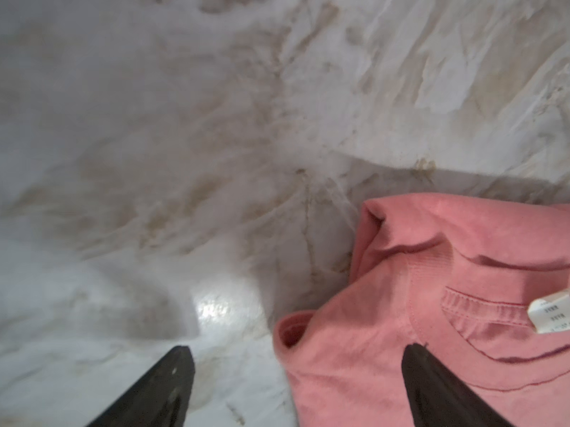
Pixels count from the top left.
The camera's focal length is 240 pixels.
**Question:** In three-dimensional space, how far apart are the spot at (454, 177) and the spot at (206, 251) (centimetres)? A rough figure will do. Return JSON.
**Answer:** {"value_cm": 12}

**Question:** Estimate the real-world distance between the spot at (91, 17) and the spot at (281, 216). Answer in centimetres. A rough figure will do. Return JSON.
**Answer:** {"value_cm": 8}

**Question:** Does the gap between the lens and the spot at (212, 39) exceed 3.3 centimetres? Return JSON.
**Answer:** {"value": true}

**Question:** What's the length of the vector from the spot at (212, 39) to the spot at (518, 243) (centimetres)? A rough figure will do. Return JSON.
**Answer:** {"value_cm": 16}

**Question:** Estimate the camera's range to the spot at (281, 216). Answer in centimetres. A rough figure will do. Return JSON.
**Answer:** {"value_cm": 10}

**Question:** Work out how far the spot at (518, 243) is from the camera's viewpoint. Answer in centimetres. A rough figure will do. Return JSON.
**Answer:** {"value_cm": 11}

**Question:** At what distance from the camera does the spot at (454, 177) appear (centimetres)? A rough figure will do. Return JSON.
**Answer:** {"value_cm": 11}

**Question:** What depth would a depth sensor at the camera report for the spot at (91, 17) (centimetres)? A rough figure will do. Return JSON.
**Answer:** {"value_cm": 8}

